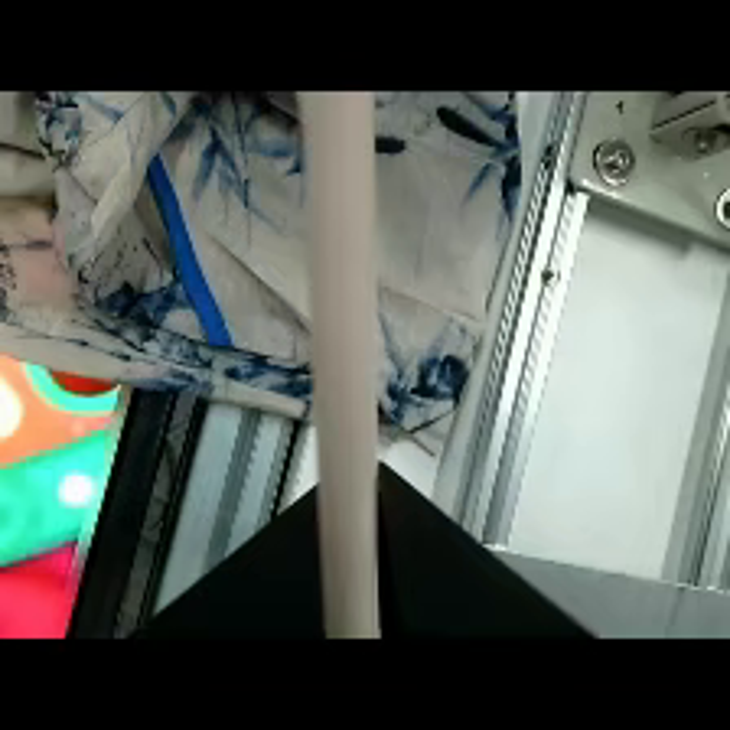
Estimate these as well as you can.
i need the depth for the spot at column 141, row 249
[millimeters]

298

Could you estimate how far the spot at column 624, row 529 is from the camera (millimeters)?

370

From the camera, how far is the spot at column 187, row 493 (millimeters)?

309

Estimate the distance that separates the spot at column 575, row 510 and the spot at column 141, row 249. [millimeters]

224

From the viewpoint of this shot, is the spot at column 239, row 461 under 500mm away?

Yep

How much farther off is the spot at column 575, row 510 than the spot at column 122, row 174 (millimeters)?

99

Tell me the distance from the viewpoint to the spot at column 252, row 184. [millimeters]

306

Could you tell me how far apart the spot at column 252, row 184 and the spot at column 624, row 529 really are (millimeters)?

233

